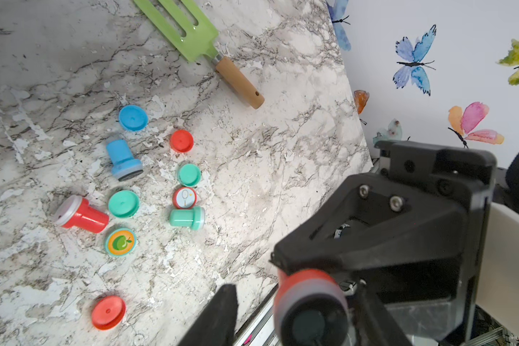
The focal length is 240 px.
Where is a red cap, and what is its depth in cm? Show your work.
Position in the image: (111, 308)
Edges: (97, 304), (119, 321)
Size in the image = sqrt((119 - 97)**2 + (321 - 304)**2) = 28 px
True size ~ 2.7 cm
Depth = focal length * true size / size in the image = 240 * 2.7 / 28 = 23.1 cm
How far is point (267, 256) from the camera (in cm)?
38.1
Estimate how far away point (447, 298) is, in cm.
10.0
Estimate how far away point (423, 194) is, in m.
0.111
